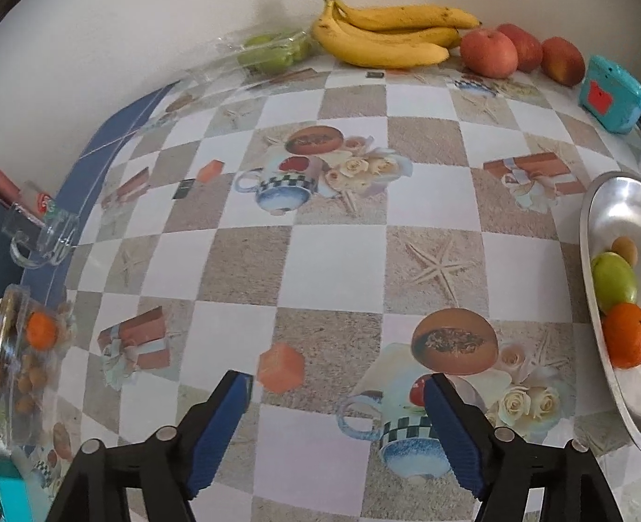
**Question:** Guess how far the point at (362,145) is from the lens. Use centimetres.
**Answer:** 23.3

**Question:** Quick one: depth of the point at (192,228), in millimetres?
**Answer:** 233

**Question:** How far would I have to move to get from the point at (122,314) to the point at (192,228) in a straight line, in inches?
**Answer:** 4.0

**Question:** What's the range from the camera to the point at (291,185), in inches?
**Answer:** 9.0

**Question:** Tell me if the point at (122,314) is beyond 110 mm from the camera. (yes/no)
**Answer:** Yes.

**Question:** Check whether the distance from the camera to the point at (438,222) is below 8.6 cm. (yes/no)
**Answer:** No.

